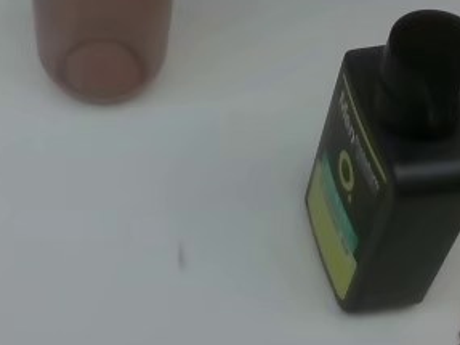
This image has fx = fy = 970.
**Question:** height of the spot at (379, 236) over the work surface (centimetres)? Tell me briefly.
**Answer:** It's 6.6 centimetres up.

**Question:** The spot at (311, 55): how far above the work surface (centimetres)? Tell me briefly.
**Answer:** It's 0.0 centimetres up.

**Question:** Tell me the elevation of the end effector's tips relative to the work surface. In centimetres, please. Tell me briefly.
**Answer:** The tips are 25.6 centimetres up.

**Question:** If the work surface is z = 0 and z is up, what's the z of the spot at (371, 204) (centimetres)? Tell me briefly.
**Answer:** It's 7.5 centimetres up.

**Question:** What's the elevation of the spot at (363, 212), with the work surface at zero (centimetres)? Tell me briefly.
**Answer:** Its height is 6.5 centimetres.

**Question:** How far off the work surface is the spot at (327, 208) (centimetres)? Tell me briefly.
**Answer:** It's 3.1 centimetres up.

